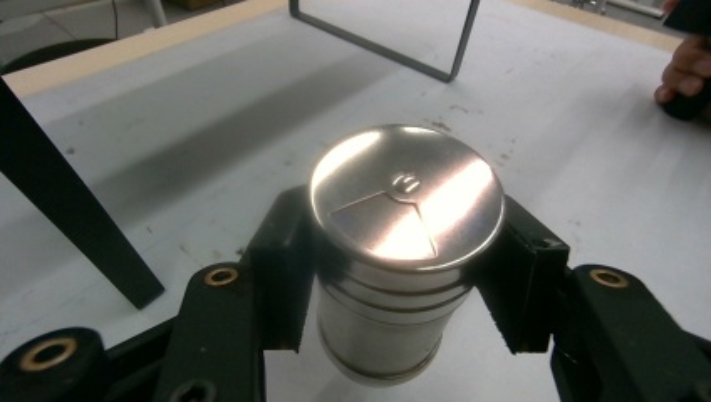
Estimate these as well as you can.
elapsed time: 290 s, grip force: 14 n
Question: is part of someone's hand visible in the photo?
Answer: yes, at the right edge

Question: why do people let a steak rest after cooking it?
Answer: resting helps the meat hold on to its juices when you cut it.

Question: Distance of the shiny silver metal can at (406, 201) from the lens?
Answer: Around 6.3 cm

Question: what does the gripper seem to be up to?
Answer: grasping a metal container

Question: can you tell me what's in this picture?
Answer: a black gripper is around a shiny metal container on a white surface, with a dark metal frame behind it and part of a hand off to the right.

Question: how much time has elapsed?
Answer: 290 seconds

